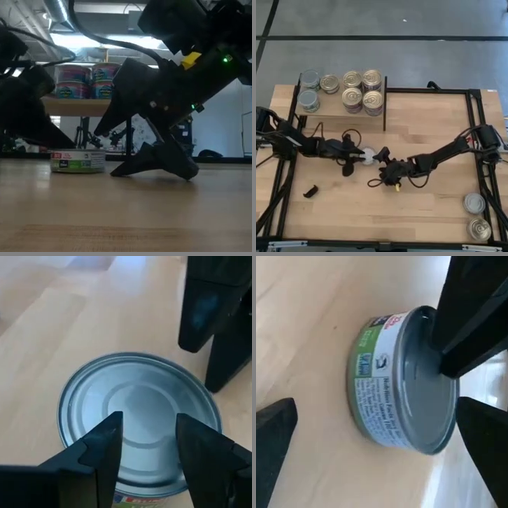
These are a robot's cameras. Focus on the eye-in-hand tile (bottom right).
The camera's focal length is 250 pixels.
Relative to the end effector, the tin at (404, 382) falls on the right.
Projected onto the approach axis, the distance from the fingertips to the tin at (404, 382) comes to 12 millimeters.
